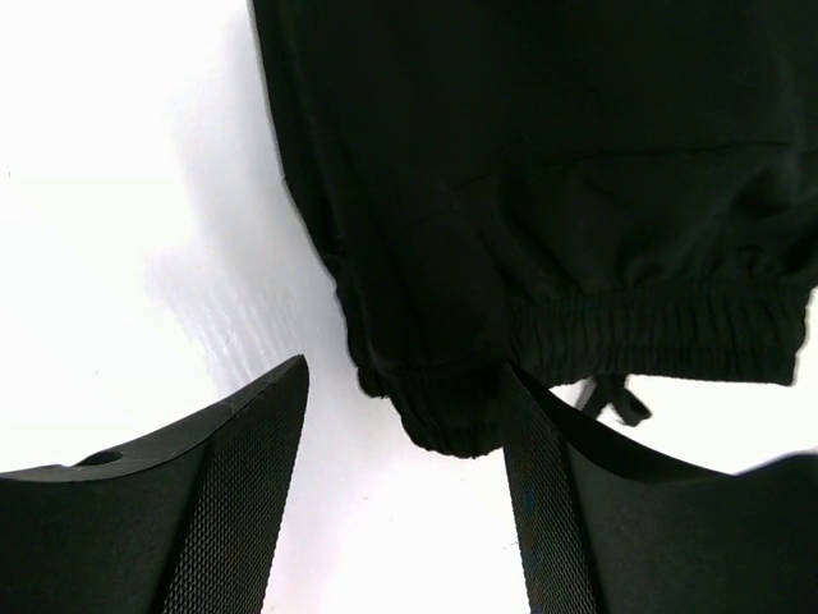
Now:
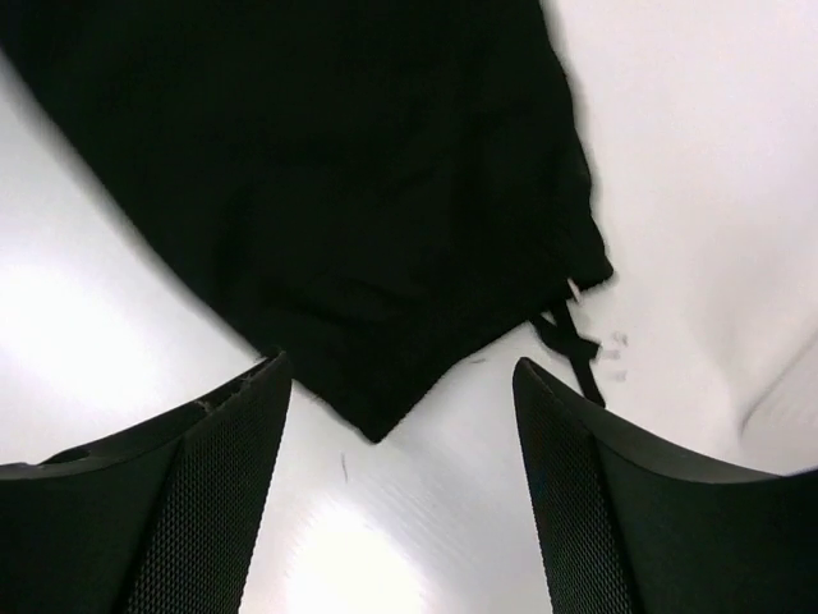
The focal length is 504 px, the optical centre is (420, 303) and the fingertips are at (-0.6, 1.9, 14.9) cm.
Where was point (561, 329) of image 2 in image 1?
[617, 382]
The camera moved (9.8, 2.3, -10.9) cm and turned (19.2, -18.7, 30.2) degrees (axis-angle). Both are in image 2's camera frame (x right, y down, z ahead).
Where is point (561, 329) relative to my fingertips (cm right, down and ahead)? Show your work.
Match in image 1: (617, 382)
Lens distortion: small
With the camera's turn undone = (617, 382) rotated by (-19.2, 18.7, -30.2) degrees = (939, 399)
Shift in x = 939 - 561 = 378 px
Pixels from centre = 939 - 420 = 519 px
Depth = (focal length × move right - pixels from centre × move ahead) / shift = (504 × 9.8 - 519 × (-10.9)) / 378 = (4939.2 - (-5657.1)) / 378 = 10596.3 / 378 = 28.0 cm
Right of the camera = (x - centre x) × depth / focal length = (561 - 420) × 28.0 / 504 = 7.8 cm
Down from the camera = (y - centre y) × depth / focal length = (329 - 303) × 28.0 / 504 = 1.4 cm
From the fingertips = (right, down, depth) - fingertips = (7.8, 1.4, 28.0) - (-0.6, 1.9, 14.9) = (8.4, -0.5, 13.1) cm
Between the fingers? no
